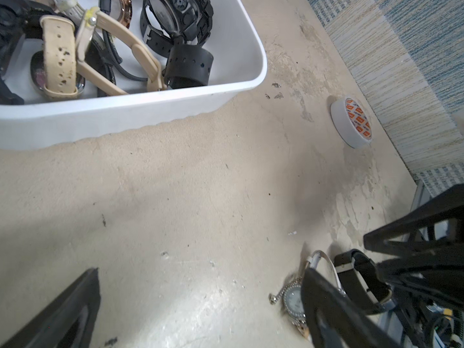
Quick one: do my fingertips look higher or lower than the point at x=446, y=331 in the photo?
Higher
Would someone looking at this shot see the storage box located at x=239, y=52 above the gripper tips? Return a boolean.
True
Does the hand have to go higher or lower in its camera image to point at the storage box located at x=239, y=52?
Up
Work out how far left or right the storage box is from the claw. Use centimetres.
Right 3.8 cm
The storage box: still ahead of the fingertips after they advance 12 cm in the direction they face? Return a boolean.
True
